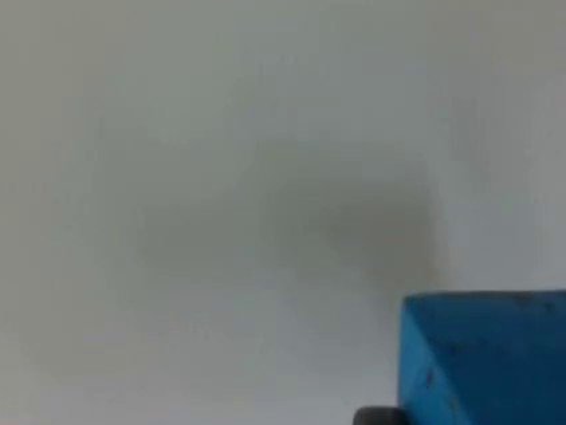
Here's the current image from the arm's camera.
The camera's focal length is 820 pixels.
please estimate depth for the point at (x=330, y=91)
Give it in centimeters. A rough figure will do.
16 centimeters.
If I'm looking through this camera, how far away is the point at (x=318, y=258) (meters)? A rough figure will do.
0.16 meters.
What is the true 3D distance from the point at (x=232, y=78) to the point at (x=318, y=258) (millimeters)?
39 millimeters.
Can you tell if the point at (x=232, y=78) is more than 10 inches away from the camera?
No.
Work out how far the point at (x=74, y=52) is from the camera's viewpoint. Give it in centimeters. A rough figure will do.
15 centimeters.
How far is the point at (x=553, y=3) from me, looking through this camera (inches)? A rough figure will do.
7 inches.
